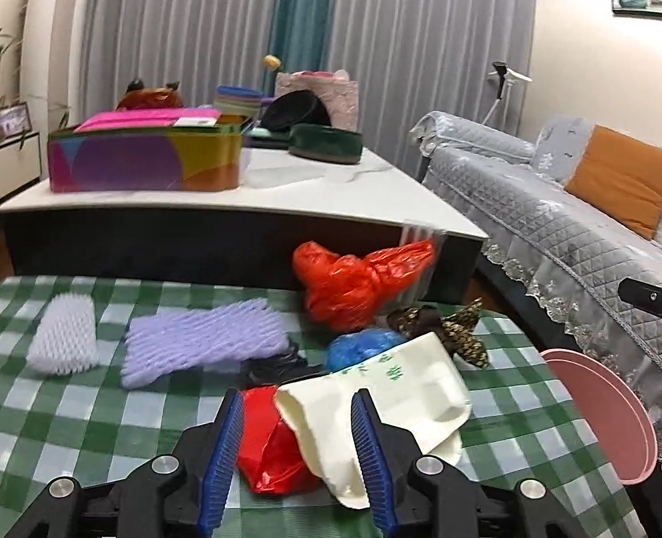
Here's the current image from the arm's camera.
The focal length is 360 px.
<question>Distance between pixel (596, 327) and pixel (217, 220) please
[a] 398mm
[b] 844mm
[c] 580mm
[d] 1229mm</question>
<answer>[b] 844mm</answer>
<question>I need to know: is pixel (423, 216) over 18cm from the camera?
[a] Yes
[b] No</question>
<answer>[a] Yes</answer>
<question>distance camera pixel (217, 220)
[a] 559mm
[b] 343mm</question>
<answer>[b] 343mm</answer>
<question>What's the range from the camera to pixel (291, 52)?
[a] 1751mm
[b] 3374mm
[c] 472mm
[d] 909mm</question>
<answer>[a] 1751mm</answer>
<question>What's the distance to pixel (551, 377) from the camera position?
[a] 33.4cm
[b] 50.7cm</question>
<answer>[a] 33.4cm</answer>
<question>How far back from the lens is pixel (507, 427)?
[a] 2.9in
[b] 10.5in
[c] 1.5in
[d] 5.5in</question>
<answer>[b] 10.5in</answer>
